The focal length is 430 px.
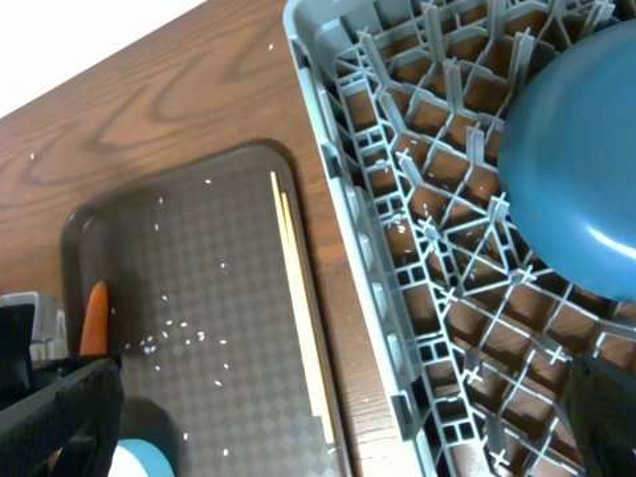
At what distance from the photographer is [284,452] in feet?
1.34

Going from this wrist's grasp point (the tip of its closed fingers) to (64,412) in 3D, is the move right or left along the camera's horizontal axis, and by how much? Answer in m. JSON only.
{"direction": "left", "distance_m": 0.050}

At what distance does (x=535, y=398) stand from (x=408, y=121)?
0.857 ft

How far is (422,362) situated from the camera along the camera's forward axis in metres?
0.35

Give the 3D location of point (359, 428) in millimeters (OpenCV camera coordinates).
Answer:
(38, 173, 389)

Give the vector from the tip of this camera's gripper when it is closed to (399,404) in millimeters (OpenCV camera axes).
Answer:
(50, 81, 200)

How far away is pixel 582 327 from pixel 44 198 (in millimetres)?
613

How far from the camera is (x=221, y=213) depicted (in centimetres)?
46.3

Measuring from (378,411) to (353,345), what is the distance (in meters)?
0.06

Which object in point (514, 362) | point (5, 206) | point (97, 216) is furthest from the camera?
point (5, 206)

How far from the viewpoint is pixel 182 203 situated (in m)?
0.48

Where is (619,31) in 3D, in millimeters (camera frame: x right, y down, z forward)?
(195, -134, 262)

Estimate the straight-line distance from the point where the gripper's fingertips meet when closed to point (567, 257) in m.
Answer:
0.24

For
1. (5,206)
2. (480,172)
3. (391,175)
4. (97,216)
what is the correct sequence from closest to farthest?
1. (480,172)
2. (391,175)
3. (97,216)
4. (5,206)

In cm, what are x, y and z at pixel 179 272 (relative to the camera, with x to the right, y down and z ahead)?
(-14.8, 3.6, 47.3)

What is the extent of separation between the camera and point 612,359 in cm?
32.0

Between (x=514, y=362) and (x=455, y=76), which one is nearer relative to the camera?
(x=455, y=76)

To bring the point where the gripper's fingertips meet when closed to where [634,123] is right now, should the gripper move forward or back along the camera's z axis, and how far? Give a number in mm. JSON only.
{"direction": "forward", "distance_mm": 154}

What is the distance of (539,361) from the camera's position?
334 mm

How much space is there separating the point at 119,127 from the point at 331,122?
308 millimetres

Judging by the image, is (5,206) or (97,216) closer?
(97,216)

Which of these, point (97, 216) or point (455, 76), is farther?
point (97, 216)

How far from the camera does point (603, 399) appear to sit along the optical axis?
7.8 cm

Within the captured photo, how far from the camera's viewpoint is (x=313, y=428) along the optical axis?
0.40m

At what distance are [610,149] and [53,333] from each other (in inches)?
18.24

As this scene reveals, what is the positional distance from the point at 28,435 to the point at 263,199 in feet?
1.26

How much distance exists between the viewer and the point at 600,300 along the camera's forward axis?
0.32 m
